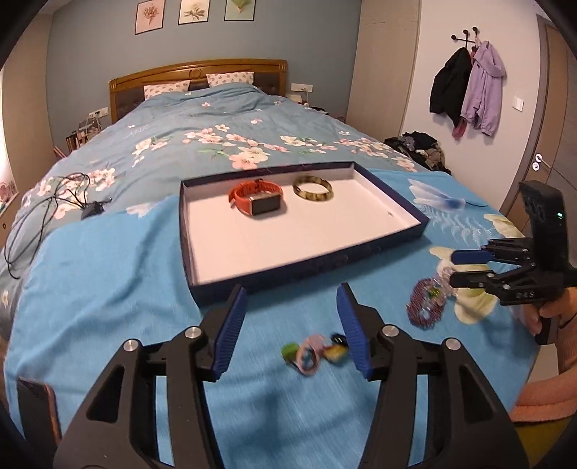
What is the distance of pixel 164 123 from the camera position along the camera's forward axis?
2.623 ft

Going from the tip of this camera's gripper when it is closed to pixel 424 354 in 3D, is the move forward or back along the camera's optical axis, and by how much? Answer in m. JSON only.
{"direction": "back", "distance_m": 0.067}

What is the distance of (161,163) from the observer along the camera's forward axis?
478 mm

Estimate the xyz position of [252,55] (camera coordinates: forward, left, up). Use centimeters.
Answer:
(165.6, 38.4, 175.8)

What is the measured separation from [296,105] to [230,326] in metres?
1.706

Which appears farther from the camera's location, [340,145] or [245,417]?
[340,145]

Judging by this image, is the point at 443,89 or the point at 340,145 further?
the point at 443,89

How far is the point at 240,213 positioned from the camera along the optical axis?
0.919ft

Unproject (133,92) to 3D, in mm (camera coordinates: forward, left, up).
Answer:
(1351, 1457, 1296)

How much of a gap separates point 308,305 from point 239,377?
0.087 m

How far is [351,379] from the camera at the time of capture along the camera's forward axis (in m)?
0.137

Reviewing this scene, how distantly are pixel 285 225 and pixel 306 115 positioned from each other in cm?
119.1

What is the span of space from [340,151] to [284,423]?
815mm

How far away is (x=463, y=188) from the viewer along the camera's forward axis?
0.456 meters

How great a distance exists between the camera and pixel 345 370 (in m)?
0.143

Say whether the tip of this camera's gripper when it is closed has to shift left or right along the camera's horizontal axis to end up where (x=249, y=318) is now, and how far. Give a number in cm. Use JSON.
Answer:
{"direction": "left", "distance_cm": 3.5}

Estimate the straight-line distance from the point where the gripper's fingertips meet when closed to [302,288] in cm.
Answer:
7.5

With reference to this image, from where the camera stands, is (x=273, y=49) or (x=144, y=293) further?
(x=273, y=49)

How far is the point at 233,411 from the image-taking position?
0.365ft

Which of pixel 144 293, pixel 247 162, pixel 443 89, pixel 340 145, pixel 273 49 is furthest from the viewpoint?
pixel 273 49

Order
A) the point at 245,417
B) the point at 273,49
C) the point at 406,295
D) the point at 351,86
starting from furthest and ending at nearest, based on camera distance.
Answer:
the point at 351,86
the point at 273,49
the point at 406,295
the point at 245,417

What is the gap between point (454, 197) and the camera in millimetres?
401

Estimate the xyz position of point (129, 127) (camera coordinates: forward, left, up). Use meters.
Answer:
(0.964, 0.978, 0.637)

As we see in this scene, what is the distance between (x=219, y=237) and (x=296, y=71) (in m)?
2.413

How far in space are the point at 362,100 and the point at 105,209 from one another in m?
2.588

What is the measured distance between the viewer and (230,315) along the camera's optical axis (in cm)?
9.1

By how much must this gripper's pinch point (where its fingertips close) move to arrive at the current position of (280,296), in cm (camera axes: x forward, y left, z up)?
(6.4, 1.0, -2.2)
